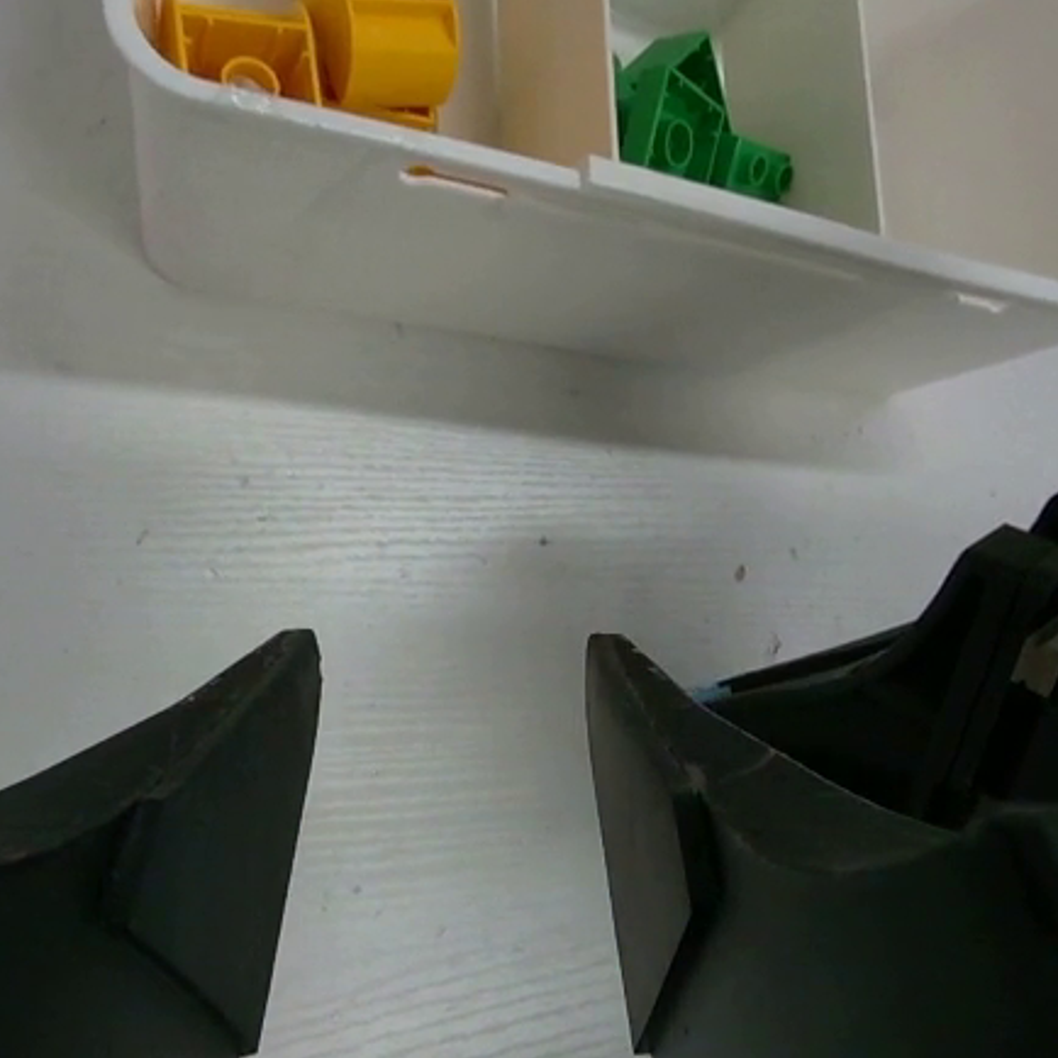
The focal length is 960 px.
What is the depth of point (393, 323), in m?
0.268
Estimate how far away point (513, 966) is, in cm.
25.0
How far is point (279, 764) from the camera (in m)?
0.124
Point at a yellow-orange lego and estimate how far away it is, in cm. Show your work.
Position in the image: (381, 6)
Opposite edges: (315, 30), (457, 30)
Span in pixels = 457 - 315 = 142 px
Physical span ≈ 3.6 cm
Depth = focal length · physical span / span in pixels = 960 · 3.6 / 142 = 24.3 cm
